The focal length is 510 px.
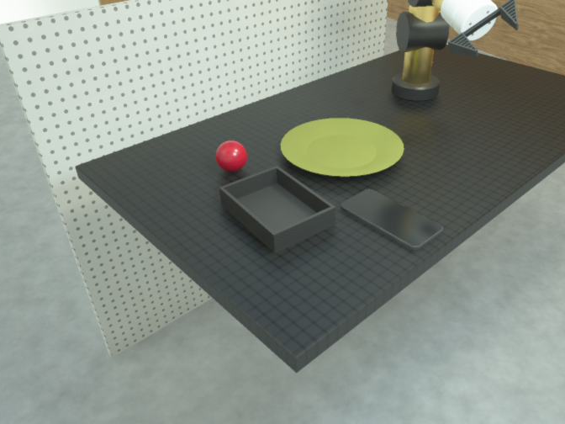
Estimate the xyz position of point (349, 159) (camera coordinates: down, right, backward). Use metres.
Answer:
(-0.100, 0.128, -0.965)

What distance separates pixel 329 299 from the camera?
671 millimetres

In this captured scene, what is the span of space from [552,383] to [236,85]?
3.897ft

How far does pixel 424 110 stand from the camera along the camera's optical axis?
1.15 metres

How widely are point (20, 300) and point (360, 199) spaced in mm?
1351

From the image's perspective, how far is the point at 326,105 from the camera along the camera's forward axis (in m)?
1.18

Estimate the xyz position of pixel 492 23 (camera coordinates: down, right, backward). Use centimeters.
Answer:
(-33.0, 36.8, -87.5)

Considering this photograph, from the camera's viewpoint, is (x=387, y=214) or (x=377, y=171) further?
(x=377, y=171)

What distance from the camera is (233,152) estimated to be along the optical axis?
2.989ft

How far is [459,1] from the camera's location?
857 mm

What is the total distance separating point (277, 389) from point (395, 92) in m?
0.84

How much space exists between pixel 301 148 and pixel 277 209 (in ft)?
0.67

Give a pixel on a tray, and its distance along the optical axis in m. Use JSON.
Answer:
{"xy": [277, 208], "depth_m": 0.843}

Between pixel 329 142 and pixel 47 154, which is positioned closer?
pixel 329 142

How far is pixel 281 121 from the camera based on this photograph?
1119 mm

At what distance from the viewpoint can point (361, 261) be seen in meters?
0.73

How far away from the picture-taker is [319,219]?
77.7 centimetres

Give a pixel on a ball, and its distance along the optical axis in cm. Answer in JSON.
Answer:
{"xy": [231, 156], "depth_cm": 91.0}

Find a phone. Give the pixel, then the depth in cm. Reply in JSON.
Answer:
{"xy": [393, 219], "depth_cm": 79.7}

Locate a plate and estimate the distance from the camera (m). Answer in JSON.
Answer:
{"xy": [342, 146], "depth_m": 1.007}

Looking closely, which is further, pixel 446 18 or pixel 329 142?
pixel 329 142
